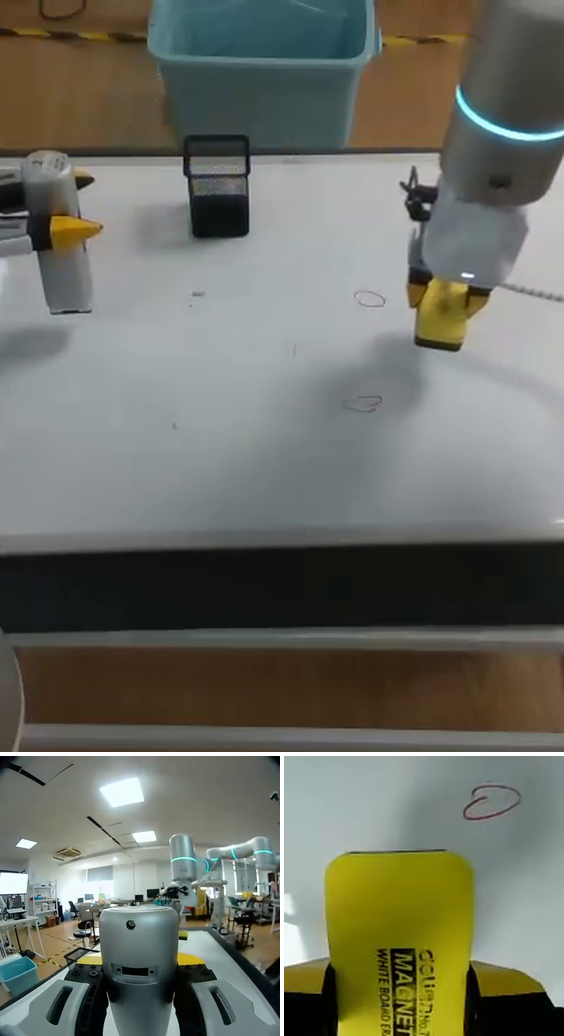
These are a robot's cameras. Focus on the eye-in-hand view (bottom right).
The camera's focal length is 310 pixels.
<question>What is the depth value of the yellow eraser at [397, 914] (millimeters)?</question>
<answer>Along the camera's viewing axis, the yellow eraser at [397, 914] is 96 mm out.</answer>
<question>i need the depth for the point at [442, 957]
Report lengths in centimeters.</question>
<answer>In camera coordinates, the point at [442, 957] has a depth of 9.9 cm.</answer>
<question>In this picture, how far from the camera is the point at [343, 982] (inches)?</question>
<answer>The point at [343, 982] is at a depth of 3.8 in.</answer>
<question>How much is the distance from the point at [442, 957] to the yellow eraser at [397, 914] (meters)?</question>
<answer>The actual distance between the point at [442, 957] and the yellow eraser at [397, 914] is close to 0.021 m.</answer>
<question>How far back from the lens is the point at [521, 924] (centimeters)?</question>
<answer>The distance from the camera to the point at [521, 924] is 21.8 cm.</answer>
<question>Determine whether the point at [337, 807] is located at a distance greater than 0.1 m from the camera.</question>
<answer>yes</answer>
